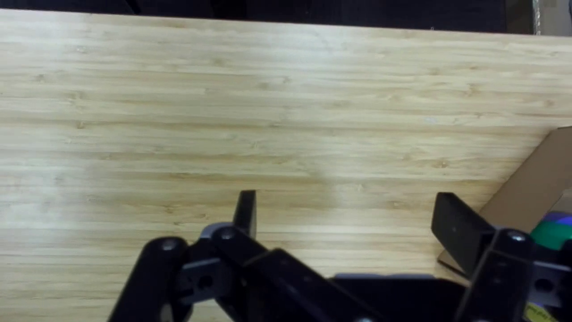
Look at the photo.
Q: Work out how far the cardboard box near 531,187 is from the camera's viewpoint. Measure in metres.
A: 0.29 metres.
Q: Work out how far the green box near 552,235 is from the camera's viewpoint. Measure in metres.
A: 0.29 metres.
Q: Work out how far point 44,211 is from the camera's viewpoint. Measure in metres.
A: 0.29 metres.
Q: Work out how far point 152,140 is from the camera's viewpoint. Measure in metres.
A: 0.30 metres.
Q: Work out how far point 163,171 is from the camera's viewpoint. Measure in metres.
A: 0.30 metres.
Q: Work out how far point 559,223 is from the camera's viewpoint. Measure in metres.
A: 0.30 metres.
